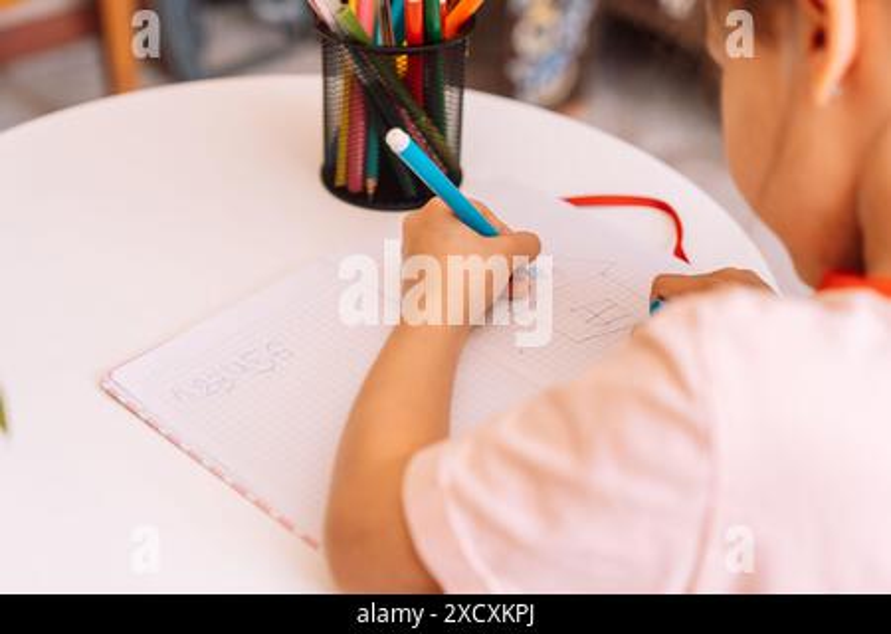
> Is it the case that the spot at pixel [755, 498] lies farther from the camera than the notebook? Write 1 for yes and 0 for no.
0
> Need depth of the black mesh pencil holder from the camera.
The depth is 959 mm.
> Could you estimate how far the blue felt-tip pen at [438, 183] is from the camera?
It's roughly 898 mm from the lens.
